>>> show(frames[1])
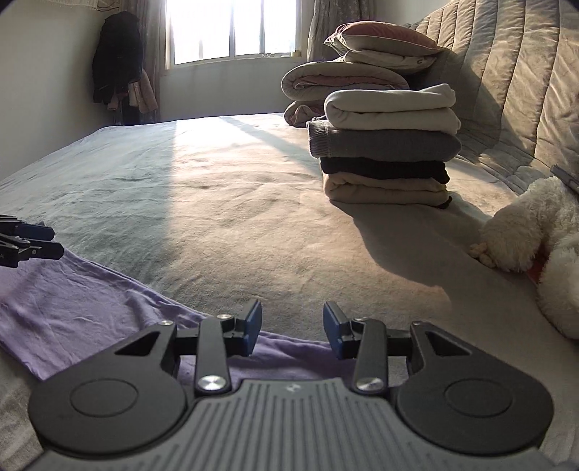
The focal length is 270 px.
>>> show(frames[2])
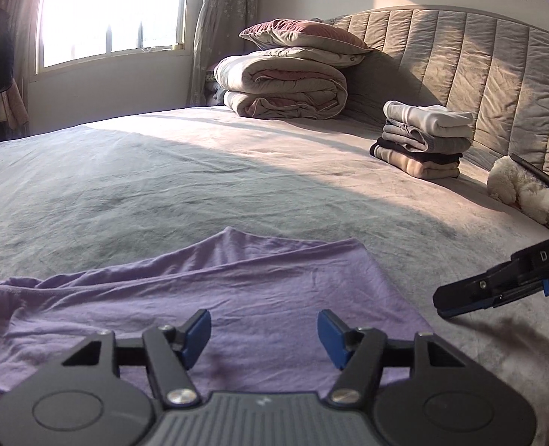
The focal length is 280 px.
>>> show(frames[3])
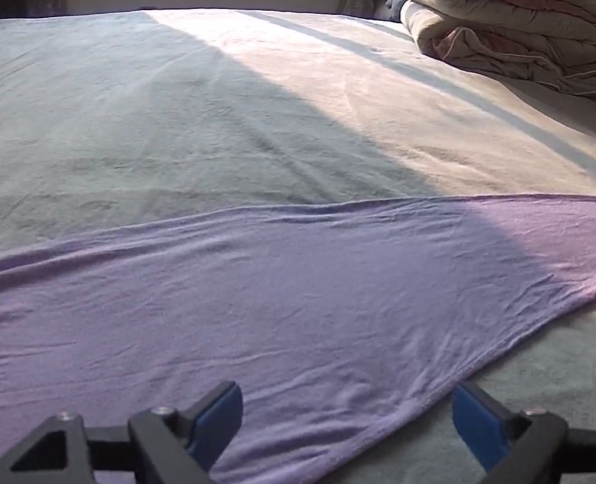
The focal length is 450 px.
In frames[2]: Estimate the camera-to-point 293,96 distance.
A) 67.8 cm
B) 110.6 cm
B
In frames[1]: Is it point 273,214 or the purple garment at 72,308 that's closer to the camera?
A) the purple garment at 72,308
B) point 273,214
A
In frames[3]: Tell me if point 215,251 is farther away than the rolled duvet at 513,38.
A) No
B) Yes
A
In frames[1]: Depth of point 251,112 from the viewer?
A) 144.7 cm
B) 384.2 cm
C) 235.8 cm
C
